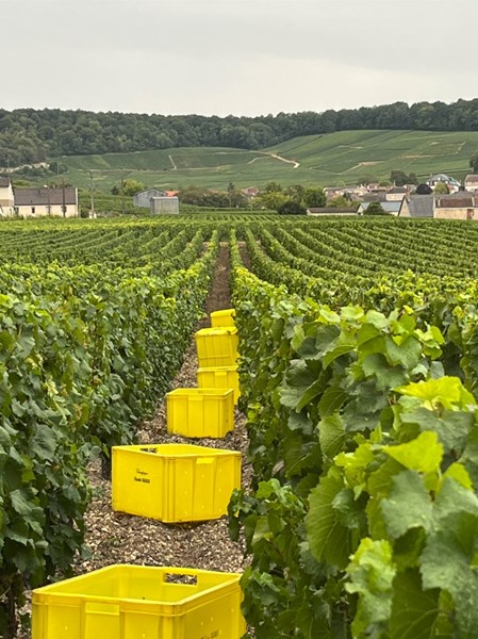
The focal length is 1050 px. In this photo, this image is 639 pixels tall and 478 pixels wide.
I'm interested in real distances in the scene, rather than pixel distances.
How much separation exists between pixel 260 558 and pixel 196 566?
280 cm

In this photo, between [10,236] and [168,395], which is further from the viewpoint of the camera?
[10,236]

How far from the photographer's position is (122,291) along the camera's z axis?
13.5m

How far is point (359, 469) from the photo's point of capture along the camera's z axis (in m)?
2.80

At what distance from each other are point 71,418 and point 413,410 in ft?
18.0

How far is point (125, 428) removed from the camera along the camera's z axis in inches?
427

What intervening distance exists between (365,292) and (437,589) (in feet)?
46.2

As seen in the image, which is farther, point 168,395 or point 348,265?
point 348,265

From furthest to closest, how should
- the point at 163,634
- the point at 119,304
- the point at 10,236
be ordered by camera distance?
the point at 10,236
the point at 119,304
the point at 163,634

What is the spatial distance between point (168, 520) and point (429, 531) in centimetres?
708

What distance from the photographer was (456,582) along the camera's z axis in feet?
6.26

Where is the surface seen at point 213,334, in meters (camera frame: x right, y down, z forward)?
(-0.44, 0.27, 18.25)

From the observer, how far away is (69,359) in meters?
8.05

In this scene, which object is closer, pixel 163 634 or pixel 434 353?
pixel 434 353

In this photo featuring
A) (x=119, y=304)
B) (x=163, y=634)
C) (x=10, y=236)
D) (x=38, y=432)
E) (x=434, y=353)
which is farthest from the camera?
(x=10, y=236)

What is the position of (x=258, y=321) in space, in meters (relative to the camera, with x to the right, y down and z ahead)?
(0.24, 0.02, 12.98)

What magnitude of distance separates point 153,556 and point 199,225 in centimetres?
7198

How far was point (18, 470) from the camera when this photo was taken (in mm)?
6180

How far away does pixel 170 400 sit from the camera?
497 inches

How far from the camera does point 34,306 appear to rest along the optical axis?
844 cm

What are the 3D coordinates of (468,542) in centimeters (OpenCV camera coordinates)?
(43, 41, 195)

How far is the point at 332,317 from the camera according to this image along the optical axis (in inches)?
215

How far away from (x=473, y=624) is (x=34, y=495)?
5.01 m
